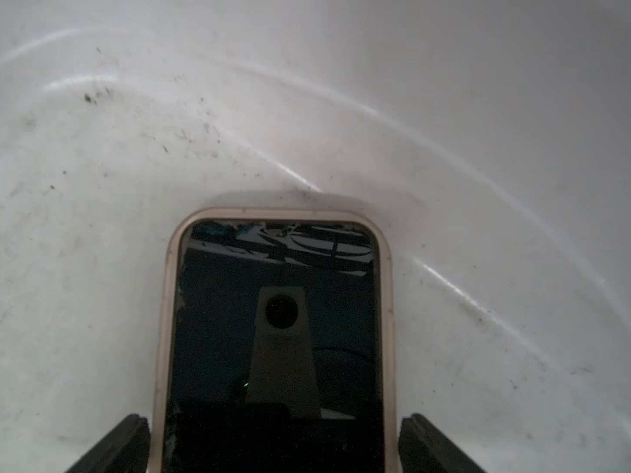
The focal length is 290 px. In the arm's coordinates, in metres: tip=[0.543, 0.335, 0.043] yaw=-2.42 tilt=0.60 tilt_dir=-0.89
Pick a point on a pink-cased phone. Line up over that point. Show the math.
Pink-cased phone: at (275, 336)
Spot straight below the gripper: (288, 426)
Offset right in the picture ≈ -0.005 m
Offset up in the picture ≈ 0.027 m
Picture right, in the arm's axes = (cos(yaw), sin(yaw)) = (cos(-2.42), sin(-2.42)) = (-0.751, -0.661)
Picture up, in the arm's axes = (-sin(yaw), cos(yaw)) = (0.661, -0.751)
Move = offset right * picture right + offset up * picture up = -0.005 * (-0.751, -0.661) + 0.027 * (0.661, -0.751) = (0.022, -0.017) m
Target = tip + move = (0.543, 0.335) + (0.022, -0.017) = (0.565, 0.318) m
Distance to move = sqrt(0.022^2 + (-0.017)^2) = 0.028 m
Already lined up (within 0.02 m)? 0.028 >= 0.02, so no
